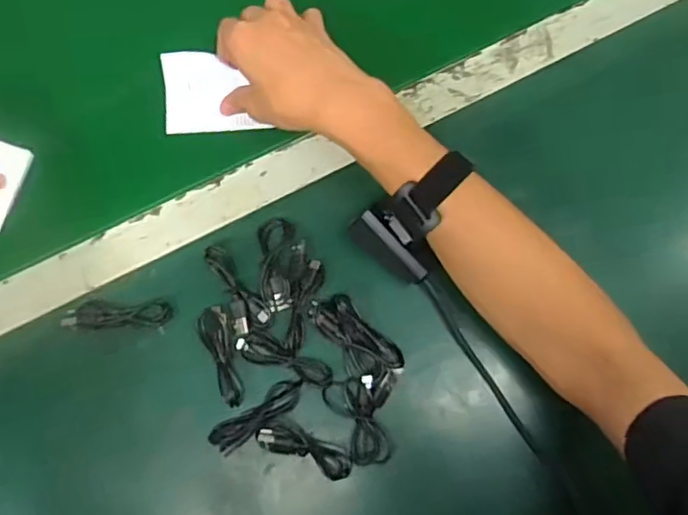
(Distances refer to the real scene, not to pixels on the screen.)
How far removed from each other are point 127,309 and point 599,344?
34.1cm

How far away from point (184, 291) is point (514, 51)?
1.130ft

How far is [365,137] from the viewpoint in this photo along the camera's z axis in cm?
41.2

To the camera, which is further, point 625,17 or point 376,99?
point 625,17

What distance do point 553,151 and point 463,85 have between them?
0.995 feet

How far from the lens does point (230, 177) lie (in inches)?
19.54

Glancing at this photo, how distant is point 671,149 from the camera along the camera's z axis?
63.7cm

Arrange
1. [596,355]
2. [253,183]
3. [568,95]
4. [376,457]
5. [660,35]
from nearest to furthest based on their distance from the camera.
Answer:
[596,355], [376,457], [253,183], [660,35], [568,95]

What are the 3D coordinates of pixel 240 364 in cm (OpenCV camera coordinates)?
(-7.9, 8.2, 46.7)

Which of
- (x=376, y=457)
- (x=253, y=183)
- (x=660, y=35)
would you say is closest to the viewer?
(x=376, y=457)

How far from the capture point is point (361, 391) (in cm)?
46.2

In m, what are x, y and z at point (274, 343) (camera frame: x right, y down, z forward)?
(-0.053, 0.066, 0.467)

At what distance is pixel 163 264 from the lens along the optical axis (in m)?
0.482

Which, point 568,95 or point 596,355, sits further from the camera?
point 568,95

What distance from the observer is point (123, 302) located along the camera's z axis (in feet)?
1.546

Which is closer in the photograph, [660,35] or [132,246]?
[132,246]

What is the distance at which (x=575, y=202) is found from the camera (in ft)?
2.532

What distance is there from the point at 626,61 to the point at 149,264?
0.531 m

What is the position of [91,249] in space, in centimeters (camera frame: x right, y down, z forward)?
(-19.8, -0.6, 47.8)

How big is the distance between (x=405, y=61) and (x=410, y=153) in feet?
1.154

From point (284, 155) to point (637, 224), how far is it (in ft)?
1.456

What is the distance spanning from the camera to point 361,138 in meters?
0.413

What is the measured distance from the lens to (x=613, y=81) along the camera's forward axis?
2.206 feet
